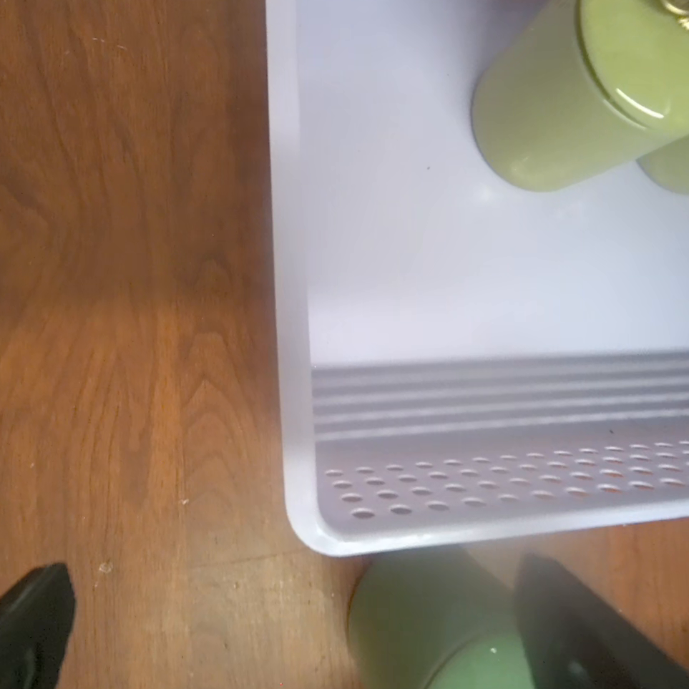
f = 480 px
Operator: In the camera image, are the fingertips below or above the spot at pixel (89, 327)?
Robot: Below.
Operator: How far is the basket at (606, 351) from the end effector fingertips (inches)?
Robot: Approx. 9.7 inches.
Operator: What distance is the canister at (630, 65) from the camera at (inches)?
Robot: Approx. 7.1 inches.
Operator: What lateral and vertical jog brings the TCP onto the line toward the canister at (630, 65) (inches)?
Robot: 4.9 inches to the right and 3.2 inches up.
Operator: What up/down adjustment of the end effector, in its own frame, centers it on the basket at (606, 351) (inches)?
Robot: 2.2 inches down.
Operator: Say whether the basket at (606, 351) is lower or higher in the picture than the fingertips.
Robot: Higher.
